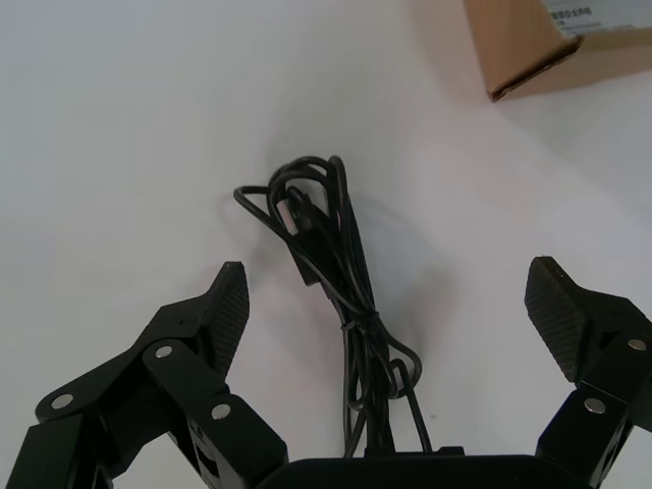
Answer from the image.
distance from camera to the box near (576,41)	5 in
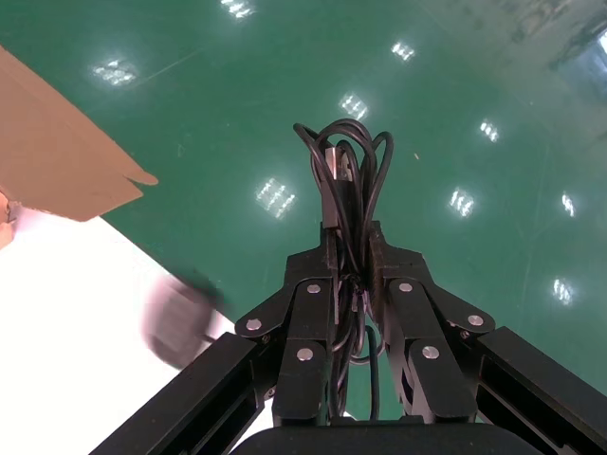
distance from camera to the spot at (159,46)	26 in
